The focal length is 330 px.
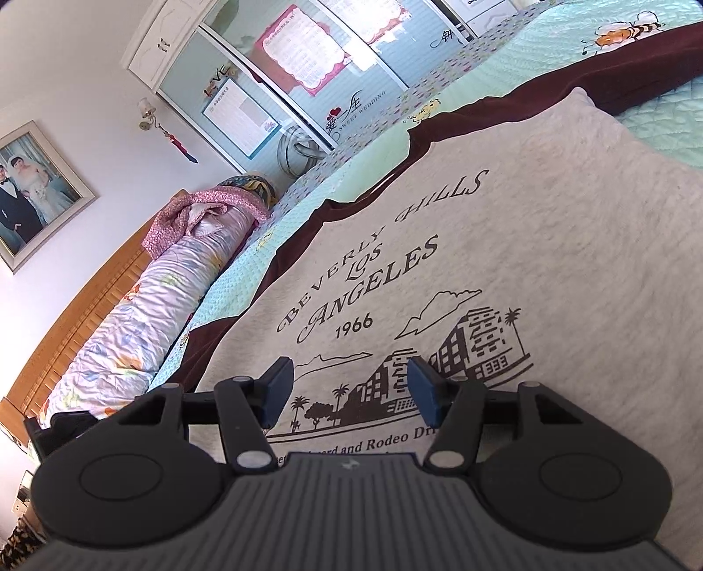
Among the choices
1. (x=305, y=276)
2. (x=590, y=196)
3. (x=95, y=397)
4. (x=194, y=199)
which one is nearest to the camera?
(x=590, y=196)

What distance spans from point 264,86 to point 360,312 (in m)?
2.460

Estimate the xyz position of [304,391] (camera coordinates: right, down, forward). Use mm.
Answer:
(-32, 66, 200)

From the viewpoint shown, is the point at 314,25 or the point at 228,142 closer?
the point at 314,25

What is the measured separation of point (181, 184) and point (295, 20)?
4.643ft

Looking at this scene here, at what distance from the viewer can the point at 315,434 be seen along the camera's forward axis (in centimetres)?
16.4

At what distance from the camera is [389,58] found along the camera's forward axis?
180.8 centimetres

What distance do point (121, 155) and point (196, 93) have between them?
2.849ft

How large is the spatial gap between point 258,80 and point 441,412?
2.594 meters

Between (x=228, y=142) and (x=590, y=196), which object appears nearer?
(x=590, y=196)

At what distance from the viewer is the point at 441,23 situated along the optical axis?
157.2cm

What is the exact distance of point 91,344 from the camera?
2.665 feet

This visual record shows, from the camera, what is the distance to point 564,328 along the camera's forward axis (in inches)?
3.94

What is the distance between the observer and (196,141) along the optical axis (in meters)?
2.275

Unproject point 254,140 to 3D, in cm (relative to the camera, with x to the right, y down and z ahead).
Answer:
(-79.8, -118.3, 235.7)

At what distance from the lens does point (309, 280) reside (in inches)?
13.32

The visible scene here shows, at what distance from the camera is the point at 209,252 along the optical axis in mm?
1199

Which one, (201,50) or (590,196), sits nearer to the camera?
(590,196)

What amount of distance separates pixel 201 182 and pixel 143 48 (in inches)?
59.22

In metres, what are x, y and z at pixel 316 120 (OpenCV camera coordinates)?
(-0.277, -1.229, 2.179)

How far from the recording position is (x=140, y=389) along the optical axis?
80.5cm

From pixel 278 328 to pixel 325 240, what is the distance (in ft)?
0.417

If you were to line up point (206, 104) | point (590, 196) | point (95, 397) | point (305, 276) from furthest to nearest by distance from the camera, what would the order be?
point (206, 104), point (95, 397), point (305, 276), point (590, 196)
